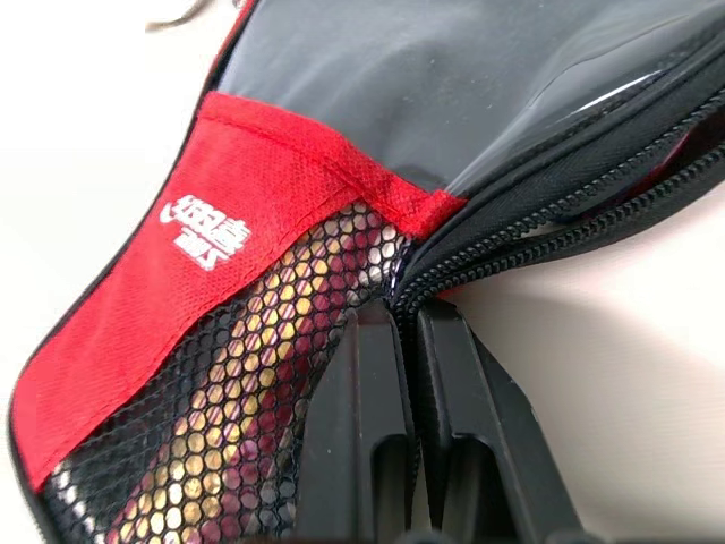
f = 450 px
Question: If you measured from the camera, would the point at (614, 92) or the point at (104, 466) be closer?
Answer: The point at (614, 92) is nearer.

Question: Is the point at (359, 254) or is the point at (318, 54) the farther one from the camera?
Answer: The point at (318, 54) lies farther out.

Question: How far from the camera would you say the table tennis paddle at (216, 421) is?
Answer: About 96 millimeters.

